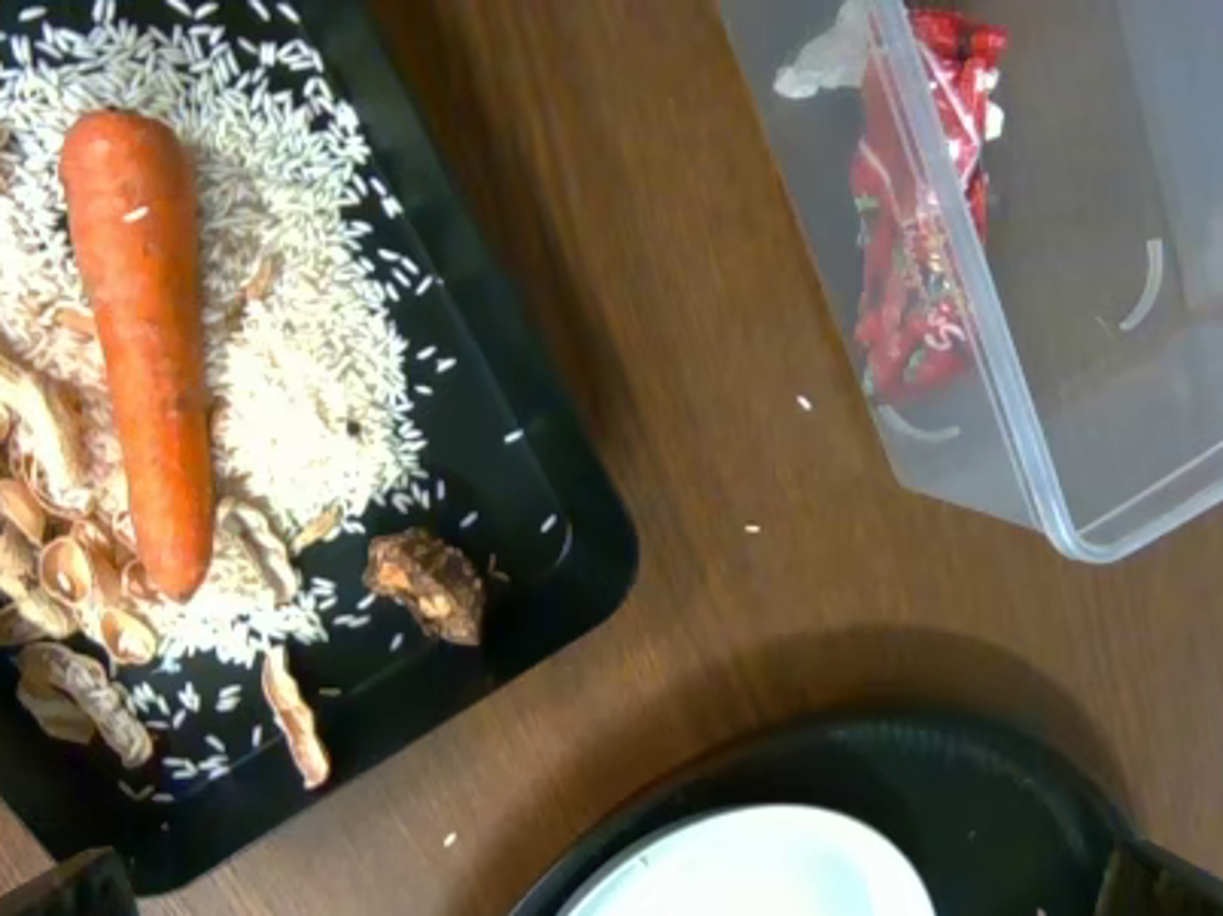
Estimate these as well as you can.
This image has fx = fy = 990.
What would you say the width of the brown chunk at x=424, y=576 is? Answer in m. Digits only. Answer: 0.024
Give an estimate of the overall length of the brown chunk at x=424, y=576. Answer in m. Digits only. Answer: 0.042
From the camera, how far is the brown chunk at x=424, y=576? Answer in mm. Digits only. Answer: 307
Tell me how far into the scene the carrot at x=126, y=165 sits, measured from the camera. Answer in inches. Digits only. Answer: 9.8
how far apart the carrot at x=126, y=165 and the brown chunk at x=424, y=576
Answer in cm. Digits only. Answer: 13.7
